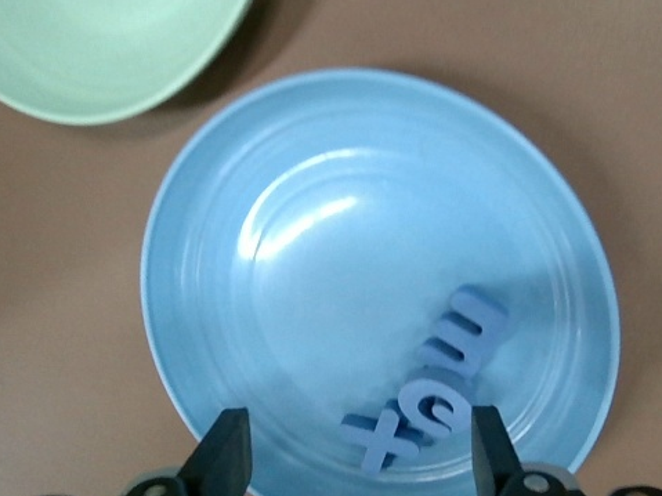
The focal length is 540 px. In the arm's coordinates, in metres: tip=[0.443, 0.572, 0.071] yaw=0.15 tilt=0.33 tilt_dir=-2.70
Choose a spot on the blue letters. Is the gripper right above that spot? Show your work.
Blue letters: pixel (427, 393)
Spot straight below the gripper: (418, 340)
Offset right in the picture ≈ 0.006 m
Offset up in the picture ≈ -0.020 m
Picture right, in the arm's axes = (cos(yaw), sin(yaw)) = (cos(0.15), sin(0.15)) = (0.989, 0.149)
Picture up, in the arm's axes = (-sin(yaw), cos(yaw)) = (-0.149, 0.989)
Move = offset right × picture right + offset up × picture up = 0.006 × (0.989, 0.149) + (-0.020) × (-0.149, 0.989) = (0.009, -0.019) m
New position = tip + move = (0.443, 0.572) + (0.009, -0.019) = (0.452, 0.553) m
Distance to move = √(0.009² + (-0.019)²) = 0.021 m
Lined up (within 0.02 m)? 0.021 ≥ 0.02, so no
